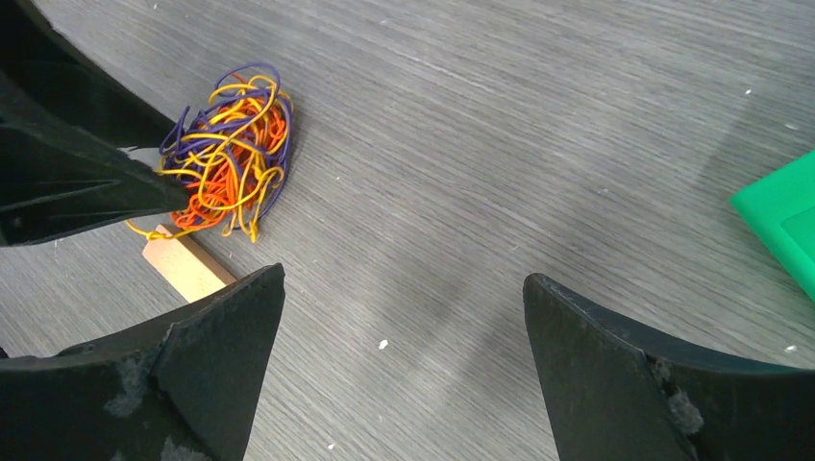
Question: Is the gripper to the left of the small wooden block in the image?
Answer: no

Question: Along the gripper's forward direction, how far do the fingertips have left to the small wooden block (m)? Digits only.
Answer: 0.064

